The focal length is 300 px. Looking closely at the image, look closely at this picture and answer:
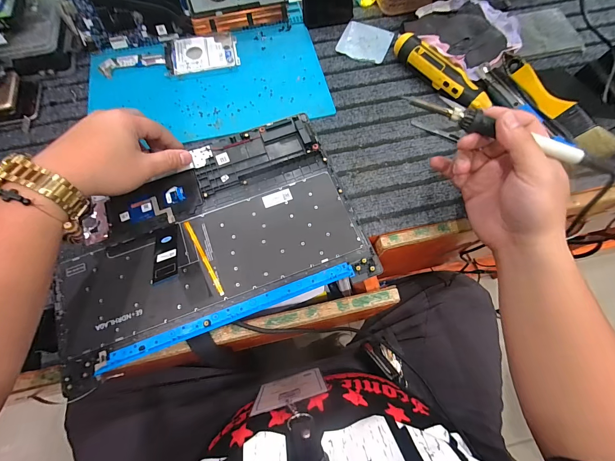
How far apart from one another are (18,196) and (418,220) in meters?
0.391

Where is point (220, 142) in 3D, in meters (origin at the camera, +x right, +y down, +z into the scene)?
(-0.121, -0.121, 0.409)

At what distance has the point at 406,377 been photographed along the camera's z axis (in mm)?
450

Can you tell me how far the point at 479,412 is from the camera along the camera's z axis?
0.416 metres

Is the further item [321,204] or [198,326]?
[321,204]

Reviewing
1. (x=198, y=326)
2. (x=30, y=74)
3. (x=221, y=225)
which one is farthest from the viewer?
(x=30, y=74)

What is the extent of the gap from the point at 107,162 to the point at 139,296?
0.147 meters

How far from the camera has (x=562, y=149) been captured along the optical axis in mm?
289

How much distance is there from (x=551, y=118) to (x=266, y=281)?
41.8cm

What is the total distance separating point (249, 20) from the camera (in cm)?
48.4

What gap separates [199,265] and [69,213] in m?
0.131

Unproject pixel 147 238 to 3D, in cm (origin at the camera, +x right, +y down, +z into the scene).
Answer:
(-19.3, 0.9, 35.7)

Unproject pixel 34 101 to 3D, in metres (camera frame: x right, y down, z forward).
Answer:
(-0.409, -0.193, 0.439)

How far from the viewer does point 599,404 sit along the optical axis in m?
0.268

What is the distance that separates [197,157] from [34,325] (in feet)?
0.807

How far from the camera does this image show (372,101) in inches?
17.38

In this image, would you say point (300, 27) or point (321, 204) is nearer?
point (321, 204)

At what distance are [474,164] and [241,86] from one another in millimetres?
338

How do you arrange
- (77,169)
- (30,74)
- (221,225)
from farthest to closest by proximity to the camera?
(30,74) → (221,225) → (77,169)

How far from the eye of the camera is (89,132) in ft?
0.906

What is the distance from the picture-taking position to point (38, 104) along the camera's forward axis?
1.440 feet

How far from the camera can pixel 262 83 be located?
0.449 m

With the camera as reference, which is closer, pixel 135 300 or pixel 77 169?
pixel 77 169
